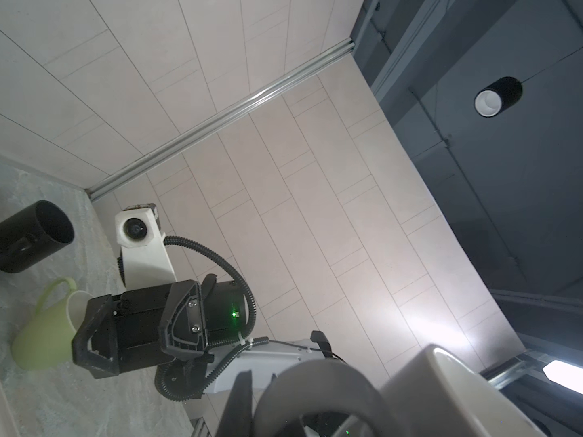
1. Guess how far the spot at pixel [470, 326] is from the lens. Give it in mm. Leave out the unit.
867
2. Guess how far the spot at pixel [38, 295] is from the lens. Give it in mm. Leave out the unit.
417
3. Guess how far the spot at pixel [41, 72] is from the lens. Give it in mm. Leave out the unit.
433
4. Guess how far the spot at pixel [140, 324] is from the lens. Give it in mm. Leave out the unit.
236
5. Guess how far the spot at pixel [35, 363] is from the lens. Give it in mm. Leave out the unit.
337
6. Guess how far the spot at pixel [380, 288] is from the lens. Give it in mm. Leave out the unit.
867
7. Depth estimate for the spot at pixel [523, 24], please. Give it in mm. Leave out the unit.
2188
